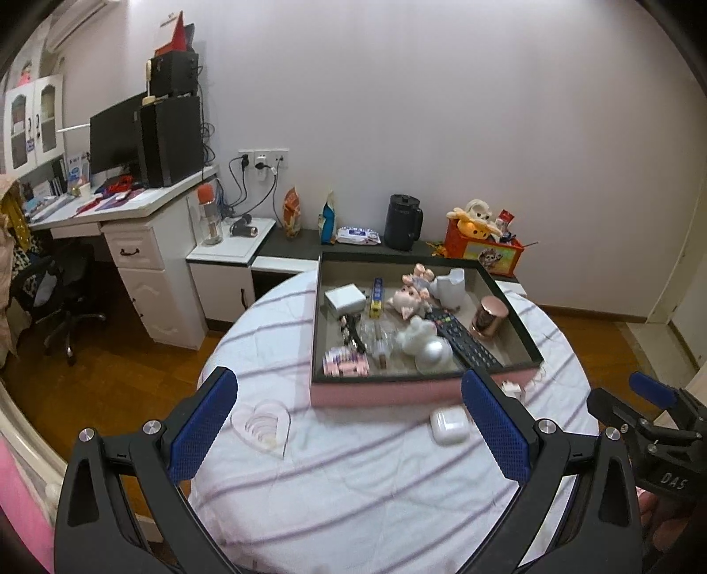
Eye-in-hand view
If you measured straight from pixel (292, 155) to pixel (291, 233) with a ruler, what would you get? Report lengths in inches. 14.2 in or so.
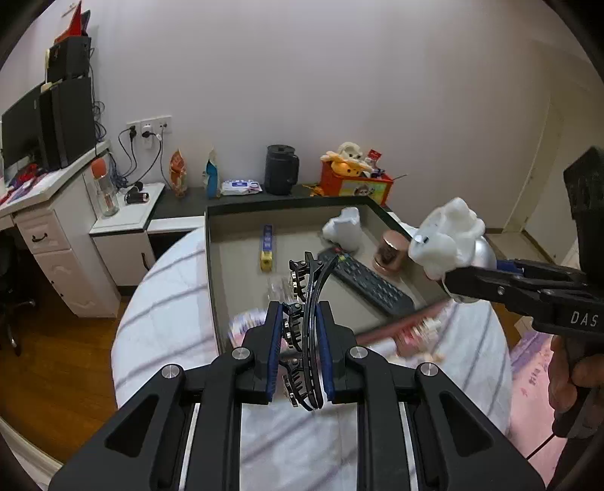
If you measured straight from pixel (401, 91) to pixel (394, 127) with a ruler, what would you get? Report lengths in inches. 8.7 in or so.
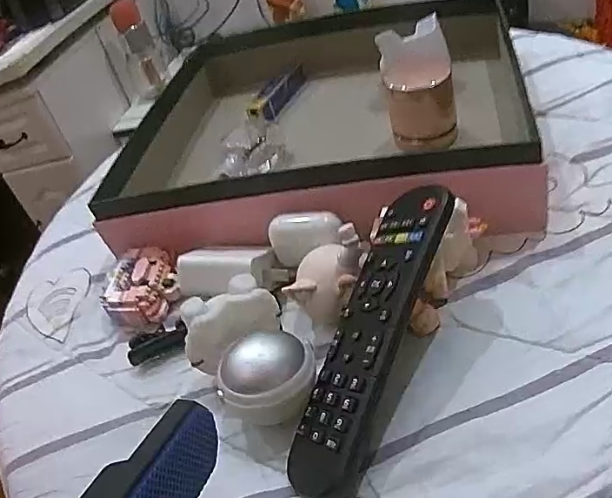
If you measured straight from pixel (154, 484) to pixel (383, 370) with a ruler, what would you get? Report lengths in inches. 5.4 in or so.
